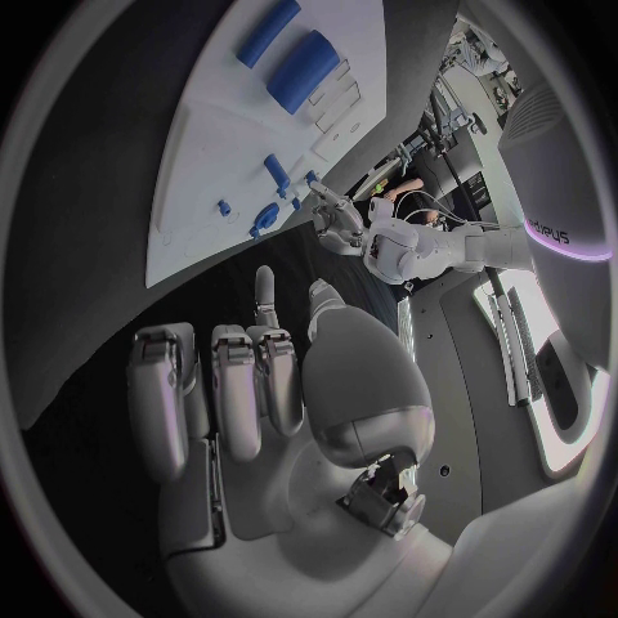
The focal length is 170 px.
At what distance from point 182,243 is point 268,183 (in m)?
0.14

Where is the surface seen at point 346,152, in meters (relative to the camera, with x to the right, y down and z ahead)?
(0.098, -0.286, 0.330)

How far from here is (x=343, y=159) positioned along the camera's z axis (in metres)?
0.38

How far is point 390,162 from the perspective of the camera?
1.35 meters

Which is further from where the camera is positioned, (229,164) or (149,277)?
(149,277)

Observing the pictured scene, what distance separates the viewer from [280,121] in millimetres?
143

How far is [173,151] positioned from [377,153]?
66.9 cm

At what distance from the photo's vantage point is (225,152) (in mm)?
128

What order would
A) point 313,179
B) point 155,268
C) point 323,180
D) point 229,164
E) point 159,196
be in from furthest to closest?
point 323,180, point 313,179, point 155,268, point 229,164, point 159,196

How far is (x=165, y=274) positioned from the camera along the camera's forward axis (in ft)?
0.68

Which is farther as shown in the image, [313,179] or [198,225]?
[313,179]

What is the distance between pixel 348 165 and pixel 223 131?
44.7 cm

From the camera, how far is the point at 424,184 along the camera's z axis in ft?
4.13

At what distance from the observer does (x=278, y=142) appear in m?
0.17

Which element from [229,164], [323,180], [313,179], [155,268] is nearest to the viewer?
[229,164]

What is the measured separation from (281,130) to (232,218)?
0.13 metres

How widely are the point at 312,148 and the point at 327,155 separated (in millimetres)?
63

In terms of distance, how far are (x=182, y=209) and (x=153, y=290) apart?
0.510ft

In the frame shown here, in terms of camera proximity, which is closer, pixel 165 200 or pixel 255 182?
pixel 165 200

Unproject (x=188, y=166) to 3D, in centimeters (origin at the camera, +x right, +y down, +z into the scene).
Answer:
(-9.7, -9.6, 10.9)

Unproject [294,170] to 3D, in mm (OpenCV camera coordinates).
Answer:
(-16, -184, 255)

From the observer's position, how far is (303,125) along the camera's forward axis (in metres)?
0.17

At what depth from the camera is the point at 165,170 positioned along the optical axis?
100 millimetres
